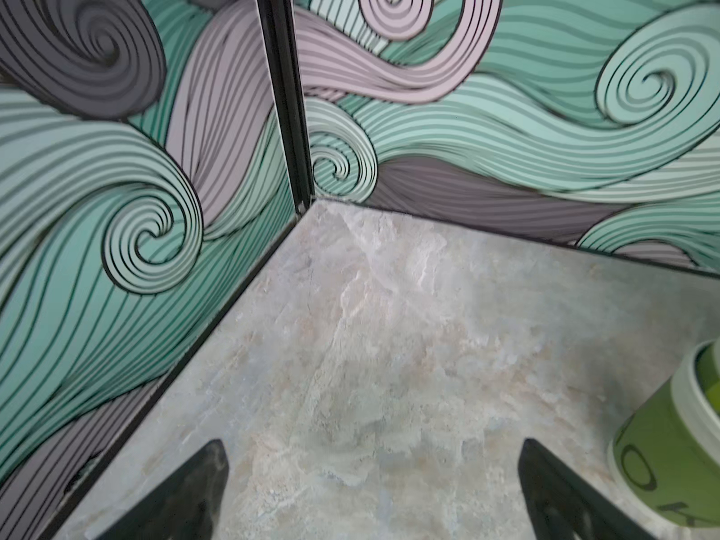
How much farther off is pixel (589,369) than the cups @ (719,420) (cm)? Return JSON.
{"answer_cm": 14.0}
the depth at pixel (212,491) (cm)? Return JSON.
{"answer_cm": 8.4}
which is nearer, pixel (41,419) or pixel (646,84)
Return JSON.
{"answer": "pixel (41,419)"}
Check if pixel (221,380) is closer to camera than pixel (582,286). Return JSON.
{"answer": true}
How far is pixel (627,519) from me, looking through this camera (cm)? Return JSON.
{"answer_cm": 6.0}
